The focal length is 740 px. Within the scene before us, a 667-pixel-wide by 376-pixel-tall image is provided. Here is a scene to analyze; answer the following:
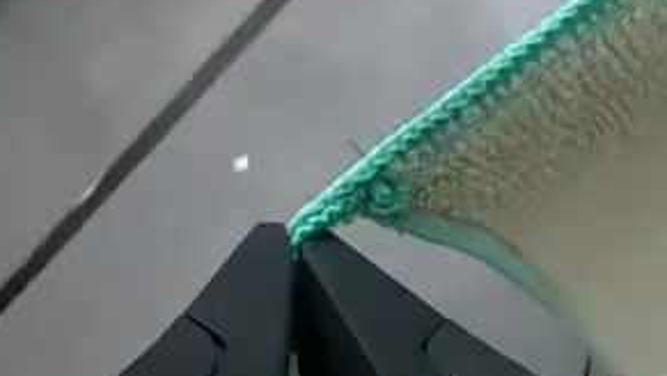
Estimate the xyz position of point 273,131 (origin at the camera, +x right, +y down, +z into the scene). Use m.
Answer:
(-0.146, -0.133, 1.748)

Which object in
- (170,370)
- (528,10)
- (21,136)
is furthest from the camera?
(21,136)

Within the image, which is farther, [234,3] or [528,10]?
[234,3]

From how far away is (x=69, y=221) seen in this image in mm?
2002

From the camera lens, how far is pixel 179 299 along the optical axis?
1745mm

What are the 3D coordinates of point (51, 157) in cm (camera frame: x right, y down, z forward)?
(-83.8, -9.0, 211.6)

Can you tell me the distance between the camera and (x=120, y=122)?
2.013m

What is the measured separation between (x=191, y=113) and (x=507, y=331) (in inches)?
38.10

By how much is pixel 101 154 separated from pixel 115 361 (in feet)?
1.882

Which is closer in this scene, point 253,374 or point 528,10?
point 253,374

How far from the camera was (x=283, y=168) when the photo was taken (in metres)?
1.705

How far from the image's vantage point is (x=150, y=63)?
2022 millimetres

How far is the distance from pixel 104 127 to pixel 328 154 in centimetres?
74.8

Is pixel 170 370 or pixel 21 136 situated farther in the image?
pixel 21 136

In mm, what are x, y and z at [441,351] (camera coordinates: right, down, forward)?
(9, 15, 71)

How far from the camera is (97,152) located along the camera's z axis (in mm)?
2027

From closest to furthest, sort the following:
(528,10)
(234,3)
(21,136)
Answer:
(528,10) < (234,3) < (21,136)

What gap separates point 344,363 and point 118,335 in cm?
183.8

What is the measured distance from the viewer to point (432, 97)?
1576 mm

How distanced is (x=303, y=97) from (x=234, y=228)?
344mm

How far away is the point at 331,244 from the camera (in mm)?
99

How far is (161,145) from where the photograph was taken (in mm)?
1911

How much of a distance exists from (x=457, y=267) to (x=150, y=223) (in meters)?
0.817
